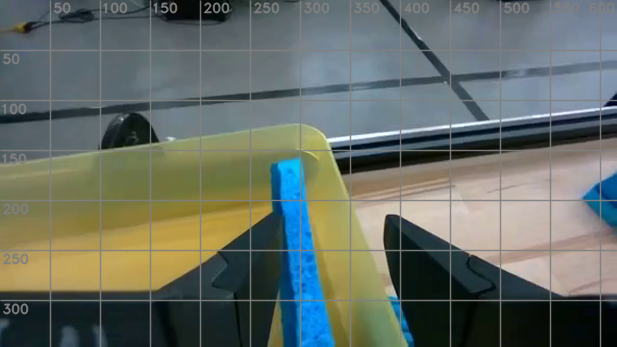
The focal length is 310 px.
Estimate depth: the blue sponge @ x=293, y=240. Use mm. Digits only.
137
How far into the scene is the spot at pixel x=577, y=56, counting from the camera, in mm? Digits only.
2186
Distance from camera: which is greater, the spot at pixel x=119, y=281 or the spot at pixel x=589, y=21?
spot at pixel x=589, y=21
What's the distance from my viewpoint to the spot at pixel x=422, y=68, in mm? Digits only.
2016
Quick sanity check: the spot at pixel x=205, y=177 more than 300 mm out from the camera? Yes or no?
No
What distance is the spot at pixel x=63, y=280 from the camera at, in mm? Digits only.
195
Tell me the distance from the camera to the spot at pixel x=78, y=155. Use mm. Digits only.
180
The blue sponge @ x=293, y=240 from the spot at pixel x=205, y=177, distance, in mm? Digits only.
93
